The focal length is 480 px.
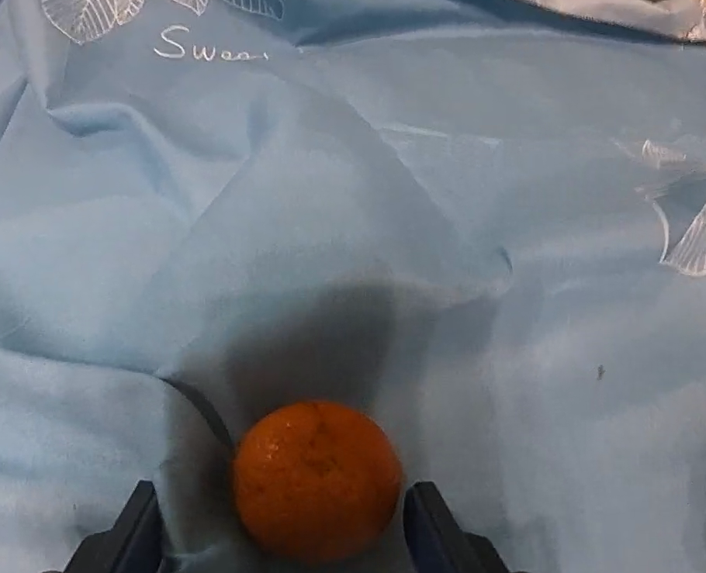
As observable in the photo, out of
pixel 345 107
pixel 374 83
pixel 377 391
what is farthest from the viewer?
pixel 374 83

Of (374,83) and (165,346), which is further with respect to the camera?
(374,83)

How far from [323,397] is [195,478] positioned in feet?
0.14

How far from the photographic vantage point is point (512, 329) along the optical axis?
0.15m

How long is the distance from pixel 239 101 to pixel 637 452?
242mm

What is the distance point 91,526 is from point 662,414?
0.19 meters

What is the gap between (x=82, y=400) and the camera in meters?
0.11

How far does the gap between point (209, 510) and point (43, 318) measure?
109mm

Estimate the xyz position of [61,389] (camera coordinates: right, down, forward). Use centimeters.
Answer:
(-8.0, 2.6, 11.1)

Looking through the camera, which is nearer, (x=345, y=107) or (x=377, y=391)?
(x=377, y=391)

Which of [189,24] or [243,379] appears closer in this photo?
[243,379]

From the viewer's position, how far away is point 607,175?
0.22 meters

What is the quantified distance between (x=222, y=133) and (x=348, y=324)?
0.14 metres

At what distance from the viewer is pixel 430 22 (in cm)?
36.3

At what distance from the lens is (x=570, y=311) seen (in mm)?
157

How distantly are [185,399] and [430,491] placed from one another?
0.214 ft

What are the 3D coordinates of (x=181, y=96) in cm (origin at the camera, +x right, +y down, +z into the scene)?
(-10.0, -12.1, 26.4)

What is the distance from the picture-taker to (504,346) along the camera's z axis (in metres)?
0.15

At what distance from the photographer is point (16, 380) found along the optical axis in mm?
115

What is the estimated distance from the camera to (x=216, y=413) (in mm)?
119

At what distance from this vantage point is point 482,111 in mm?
262

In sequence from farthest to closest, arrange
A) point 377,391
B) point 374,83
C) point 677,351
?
point 374,83 > point 677,351 > point 377,391

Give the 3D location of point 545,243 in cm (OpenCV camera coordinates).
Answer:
(6.5, -1.6, 15.3)
